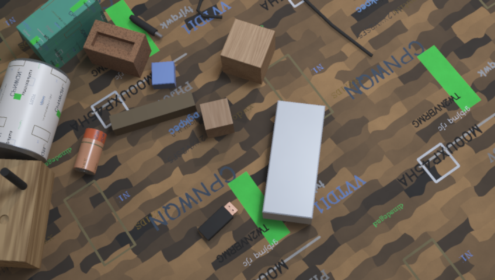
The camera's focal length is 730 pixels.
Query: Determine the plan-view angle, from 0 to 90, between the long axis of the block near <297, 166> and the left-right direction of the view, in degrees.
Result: 82 deg
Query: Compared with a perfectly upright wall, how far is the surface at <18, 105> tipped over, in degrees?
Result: 84 deg
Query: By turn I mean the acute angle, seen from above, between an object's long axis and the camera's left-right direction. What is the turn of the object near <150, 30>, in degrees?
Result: 36 deg
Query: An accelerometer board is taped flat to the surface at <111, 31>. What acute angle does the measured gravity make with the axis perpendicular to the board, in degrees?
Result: 0 deg
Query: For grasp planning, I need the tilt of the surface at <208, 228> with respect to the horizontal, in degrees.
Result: 0 deg
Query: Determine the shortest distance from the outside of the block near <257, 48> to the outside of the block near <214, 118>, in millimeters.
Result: 42 millimeters
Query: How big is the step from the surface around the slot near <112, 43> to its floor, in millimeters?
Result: 9 millimeters
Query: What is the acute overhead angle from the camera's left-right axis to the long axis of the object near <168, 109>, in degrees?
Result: 17 deg
